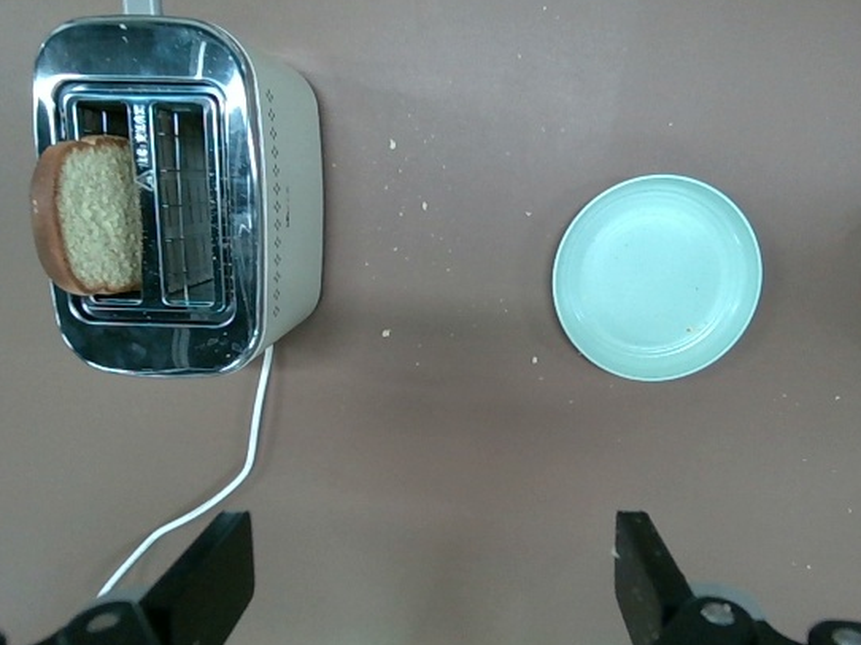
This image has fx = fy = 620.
Prompt: Between saying the toaster is on the photo's right and saying it is on the photo's left, which is the mistake, the second or the first?
[1] the second [2] the first
Response: 2

Prompt: Is the toaster's pixel x-coordinate greater than half the image width?
[1] no [2] yes
Response: 1

